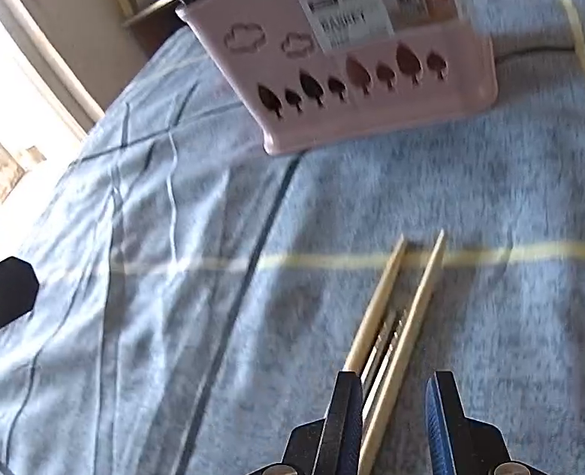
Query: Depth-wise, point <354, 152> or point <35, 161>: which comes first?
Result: point <354, 152>
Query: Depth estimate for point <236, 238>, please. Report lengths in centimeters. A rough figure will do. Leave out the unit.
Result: 25
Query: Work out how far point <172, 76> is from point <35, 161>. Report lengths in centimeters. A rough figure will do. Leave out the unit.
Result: 360
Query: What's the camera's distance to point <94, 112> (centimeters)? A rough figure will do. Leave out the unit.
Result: 145
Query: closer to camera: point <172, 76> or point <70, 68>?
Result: point <172, 76>
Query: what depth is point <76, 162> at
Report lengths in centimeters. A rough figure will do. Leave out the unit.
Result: 50
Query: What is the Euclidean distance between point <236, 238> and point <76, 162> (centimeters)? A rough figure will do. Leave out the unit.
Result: 34
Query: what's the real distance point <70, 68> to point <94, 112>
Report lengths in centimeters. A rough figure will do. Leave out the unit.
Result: 19
